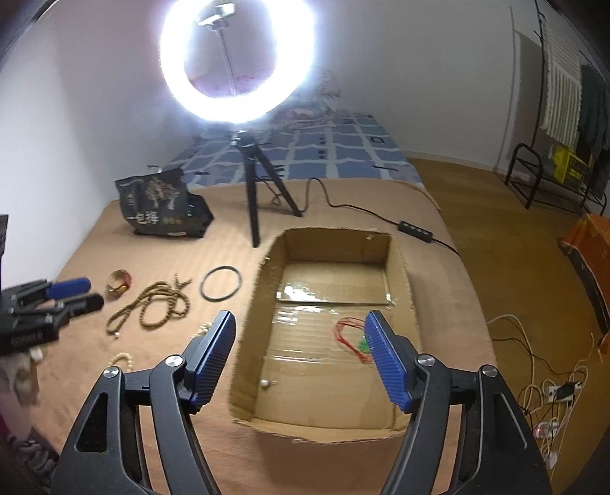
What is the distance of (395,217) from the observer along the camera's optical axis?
1.473 ft

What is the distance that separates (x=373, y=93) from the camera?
121.6cm

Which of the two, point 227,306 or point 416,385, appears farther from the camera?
point 227,306

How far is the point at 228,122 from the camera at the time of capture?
32.8 cm

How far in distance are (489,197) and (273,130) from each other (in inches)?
53.27

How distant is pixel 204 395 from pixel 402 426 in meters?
0.20

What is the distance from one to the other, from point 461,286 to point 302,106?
100.7cm

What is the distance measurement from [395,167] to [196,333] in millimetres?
677

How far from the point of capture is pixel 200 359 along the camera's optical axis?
0.240 ft

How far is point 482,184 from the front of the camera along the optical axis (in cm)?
120.4

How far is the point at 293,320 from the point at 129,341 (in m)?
0.27

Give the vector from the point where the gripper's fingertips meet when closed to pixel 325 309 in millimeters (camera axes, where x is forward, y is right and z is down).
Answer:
(173, 33, 39)

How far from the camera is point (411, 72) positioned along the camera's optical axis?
41.34 inches

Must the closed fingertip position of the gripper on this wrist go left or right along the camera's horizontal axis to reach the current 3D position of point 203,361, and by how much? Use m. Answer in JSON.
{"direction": "left", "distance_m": 0.036}

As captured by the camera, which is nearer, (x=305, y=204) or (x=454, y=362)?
(x=454, y=362)

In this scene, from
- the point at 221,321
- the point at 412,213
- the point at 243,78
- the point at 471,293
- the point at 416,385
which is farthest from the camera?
the point at 412,213

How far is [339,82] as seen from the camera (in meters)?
1.19

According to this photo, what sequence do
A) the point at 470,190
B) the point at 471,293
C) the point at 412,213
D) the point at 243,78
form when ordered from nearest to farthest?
the point at 243,78
the point at 471,293
the point at 412,213
the point at 470,190

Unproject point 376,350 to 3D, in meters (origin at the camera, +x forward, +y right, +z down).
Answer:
(0.092, 0.033, 0.043)

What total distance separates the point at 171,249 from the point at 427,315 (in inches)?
18.71

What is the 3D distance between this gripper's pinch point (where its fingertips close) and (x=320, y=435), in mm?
139

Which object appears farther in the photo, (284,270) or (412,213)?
(412,213)

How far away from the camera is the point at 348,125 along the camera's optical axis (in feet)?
3.49

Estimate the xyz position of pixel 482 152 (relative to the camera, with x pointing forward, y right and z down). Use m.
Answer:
(1.305, 1.436, -0.795)

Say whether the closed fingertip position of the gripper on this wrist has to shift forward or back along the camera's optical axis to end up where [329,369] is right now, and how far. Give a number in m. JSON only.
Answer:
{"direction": "forward", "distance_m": 0.113}

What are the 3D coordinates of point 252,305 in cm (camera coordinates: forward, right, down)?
(25.2, -5.3, 5.9)

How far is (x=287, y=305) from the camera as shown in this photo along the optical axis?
31.3 centimetres
